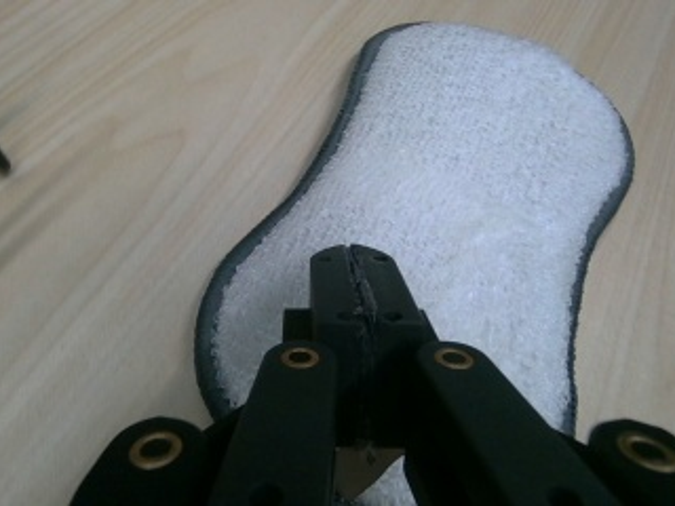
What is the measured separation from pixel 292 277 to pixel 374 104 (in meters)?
0.08

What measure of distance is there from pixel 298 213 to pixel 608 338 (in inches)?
4.00

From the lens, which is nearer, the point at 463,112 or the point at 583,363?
the point at 583,363

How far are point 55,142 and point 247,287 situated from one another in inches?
3.30

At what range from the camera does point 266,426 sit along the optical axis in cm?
5.6

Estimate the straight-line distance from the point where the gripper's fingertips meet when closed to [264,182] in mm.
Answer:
50

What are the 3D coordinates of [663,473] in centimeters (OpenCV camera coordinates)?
(3.7, 2.5, 5.4)

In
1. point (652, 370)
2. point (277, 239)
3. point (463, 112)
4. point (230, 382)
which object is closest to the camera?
point (230, 382)

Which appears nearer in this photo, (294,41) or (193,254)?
(193,254)

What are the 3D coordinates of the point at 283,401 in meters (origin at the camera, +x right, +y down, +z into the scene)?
(-0.007, 0.020, 0.061)

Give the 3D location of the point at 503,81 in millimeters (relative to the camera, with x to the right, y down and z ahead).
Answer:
(61, -64, 173)

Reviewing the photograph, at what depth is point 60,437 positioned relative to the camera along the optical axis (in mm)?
106

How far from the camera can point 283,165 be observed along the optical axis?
148 millimetres

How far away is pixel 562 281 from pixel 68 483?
0.483ft

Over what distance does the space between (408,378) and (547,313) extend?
3.22 inches

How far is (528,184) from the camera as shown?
156mm

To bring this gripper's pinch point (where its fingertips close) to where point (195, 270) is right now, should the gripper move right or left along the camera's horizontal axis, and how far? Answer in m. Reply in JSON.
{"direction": "left", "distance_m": 0.044}

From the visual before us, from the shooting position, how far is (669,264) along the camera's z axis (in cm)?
15.9

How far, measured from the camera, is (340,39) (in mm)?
175

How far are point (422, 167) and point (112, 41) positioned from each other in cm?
11.8

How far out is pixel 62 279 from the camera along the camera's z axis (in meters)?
0.12

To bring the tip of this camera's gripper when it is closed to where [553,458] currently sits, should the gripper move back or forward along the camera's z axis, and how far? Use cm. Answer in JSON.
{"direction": "back", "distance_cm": 6.0}

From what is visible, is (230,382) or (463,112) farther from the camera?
(463,112)

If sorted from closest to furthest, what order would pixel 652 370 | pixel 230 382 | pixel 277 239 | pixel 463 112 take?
pixel 230 382
pixel 277 239
pixel 652 370
pixel 463 112

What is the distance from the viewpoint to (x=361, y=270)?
0.10 metres

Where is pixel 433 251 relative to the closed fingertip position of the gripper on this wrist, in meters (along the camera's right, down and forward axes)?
(0.024, -0.007, 0.018)

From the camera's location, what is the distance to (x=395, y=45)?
0.17 metres
